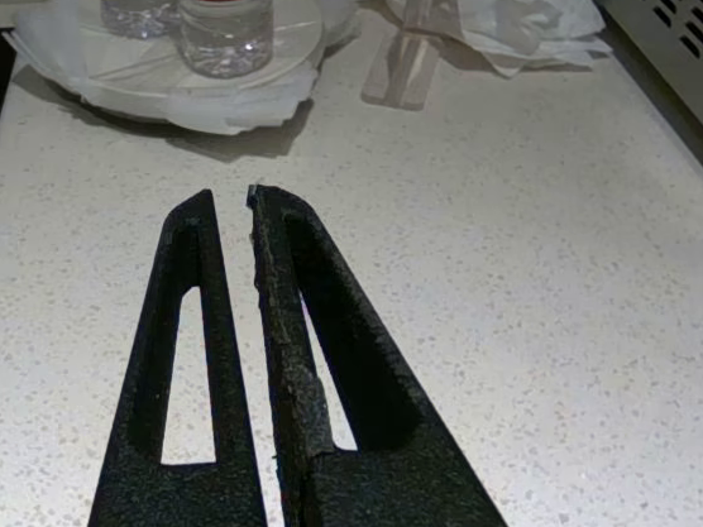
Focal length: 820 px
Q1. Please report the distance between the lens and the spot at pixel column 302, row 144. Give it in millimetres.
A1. Maybe 550 millimetres.

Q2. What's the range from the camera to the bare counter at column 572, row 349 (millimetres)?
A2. The depth is 444 millimetres.

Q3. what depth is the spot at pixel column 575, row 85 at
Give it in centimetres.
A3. About 62.9 centimetres.

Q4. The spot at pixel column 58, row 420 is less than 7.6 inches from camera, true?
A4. no

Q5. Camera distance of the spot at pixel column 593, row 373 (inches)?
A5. That's 17.1 inches.

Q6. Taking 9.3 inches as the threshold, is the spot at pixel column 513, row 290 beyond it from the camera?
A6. yes

